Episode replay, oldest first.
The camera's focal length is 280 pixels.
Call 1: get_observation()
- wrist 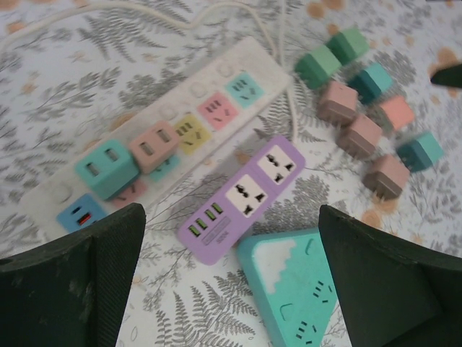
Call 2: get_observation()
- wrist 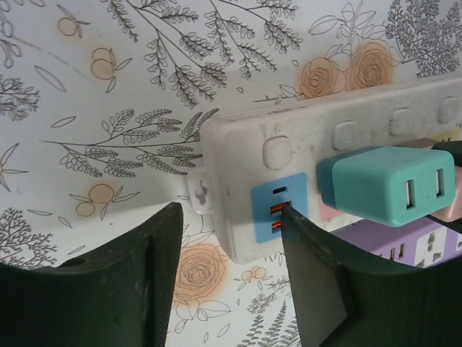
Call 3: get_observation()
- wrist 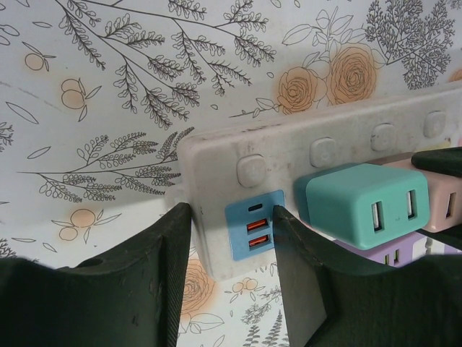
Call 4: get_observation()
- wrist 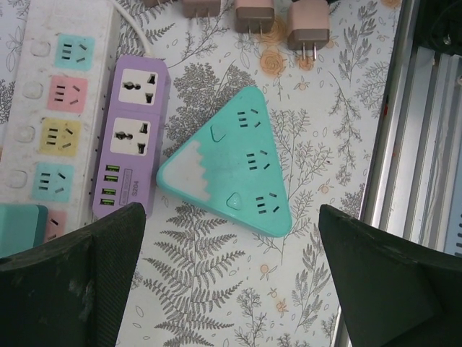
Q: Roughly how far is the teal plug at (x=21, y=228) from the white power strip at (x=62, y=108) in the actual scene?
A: 11.3 cm
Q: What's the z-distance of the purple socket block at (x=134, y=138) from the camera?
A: 26.6 cm
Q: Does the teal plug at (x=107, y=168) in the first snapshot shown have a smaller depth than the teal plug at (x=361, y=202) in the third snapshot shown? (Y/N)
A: N
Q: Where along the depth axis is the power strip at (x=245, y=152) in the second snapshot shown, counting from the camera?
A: 13.4 cm
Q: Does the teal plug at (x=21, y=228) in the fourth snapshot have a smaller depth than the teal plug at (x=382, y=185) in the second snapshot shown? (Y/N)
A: N
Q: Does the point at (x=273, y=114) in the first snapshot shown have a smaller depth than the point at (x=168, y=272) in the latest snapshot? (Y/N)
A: N
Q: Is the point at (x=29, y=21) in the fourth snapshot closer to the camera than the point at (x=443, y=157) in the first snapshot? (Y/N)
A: Y
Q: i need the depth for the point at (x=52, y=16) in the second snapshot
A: 11.6 cm
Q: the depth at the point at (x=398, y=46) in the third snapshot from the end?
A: 18.8 cm
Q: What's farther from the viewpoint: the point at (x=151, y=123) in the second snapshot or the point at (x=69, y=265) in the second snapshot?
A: The point at (x=151, y=123) in the second snapshot
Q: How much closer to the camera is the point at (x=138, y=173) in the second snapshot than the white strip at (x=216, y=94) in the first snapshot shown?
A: 16.1 cm
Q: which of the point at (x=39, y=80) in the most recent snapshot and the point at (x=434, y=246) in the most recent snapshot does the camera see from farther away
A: The point at (x=434, y=246) in the most recent snapshot
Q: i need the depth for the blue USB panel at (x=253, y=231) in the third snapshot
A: 14.7 cm
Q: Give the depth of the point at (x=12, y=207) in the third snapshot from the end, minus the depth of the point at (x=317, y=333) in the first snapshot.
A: -14.8 cm
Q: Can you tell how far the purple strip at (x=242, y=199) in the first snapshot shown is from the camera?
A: 28.9 cm
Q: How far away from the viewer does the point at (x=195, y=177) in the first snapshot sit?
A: 31.4 cm
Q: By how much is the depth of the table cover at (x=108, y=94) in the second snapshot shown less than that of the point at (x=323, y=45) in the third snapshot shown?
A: 3.6 cm
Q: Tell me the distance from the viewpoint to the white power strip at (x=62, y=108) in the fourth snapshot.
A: 26.3 cm
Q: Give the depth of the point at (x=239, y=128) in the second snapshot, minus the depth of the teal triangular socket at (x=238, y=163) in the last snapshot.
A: -13.6 cm
